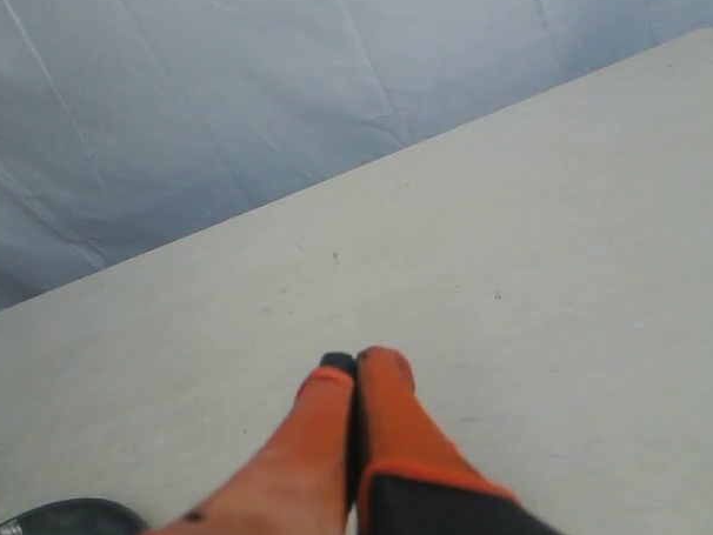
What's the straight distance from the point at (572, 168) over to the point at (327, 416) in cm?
46.7
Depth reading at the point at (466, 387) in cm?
35.9
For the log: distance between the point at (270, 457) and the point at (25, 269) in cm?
96.4
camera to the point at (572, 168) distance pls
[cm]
50.1
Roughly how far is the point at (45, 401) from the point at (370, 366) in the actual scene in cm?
53.1
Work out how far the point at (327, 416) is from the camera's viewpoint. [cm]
9.0
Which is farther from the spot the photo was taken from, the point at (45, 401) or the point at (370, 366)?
point at (45, 401)
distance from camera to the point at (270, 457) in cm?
7.9
